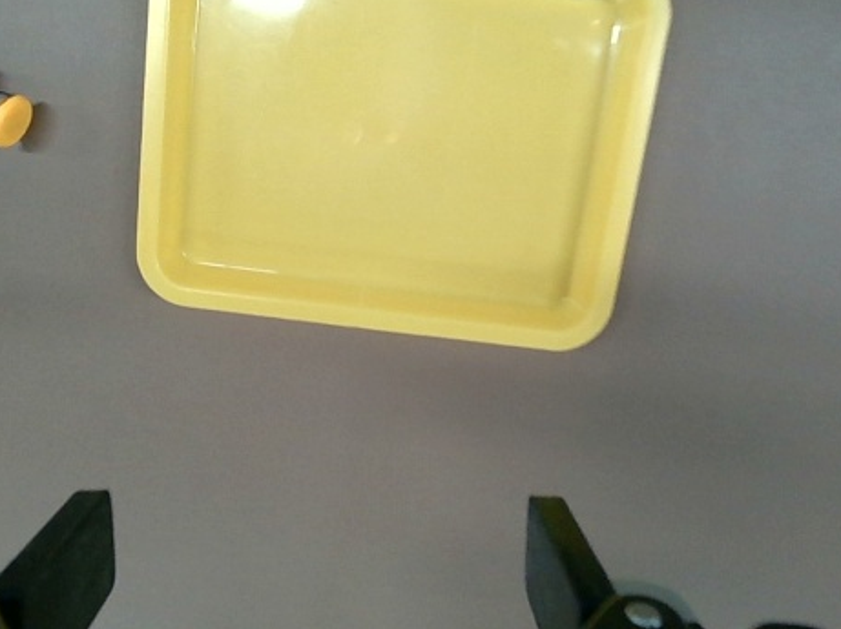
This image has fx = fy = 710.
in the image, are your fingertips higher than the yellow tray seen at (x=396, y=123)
no
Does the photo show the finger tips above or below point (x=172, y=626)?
above
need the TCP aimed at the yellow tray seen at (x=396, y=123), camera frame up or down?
up
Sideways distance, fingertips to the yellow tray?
0.031m right
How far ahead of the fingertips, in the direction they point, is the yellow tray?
~0.344m
